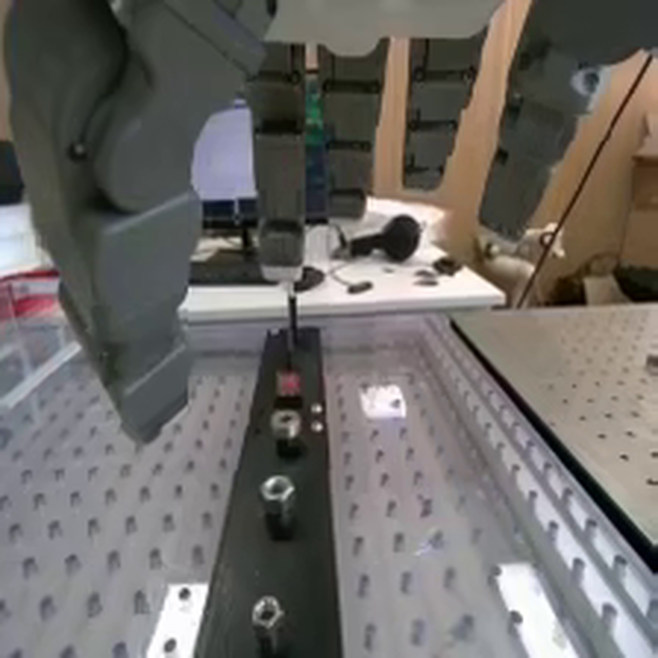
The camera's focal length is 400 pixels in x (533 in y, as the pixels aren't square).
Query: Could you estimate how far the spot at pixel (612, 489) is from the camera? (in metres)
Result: Approximately 0.284 m.
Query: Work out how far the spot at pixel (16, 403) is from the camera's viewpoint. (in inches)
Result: Approximately 15.7 in.
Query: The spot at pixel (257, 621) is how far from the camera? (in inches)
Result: Approximately 7.2 in.
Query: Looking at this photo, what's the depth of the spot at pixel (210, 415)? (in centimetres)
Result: Approximately 37.5 cm.
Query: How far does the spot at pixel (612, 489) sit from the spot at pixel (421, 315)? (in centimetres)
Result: Approximately 33.0 cm.
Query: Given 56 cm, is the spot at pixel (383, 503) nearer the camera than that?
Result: Yes.
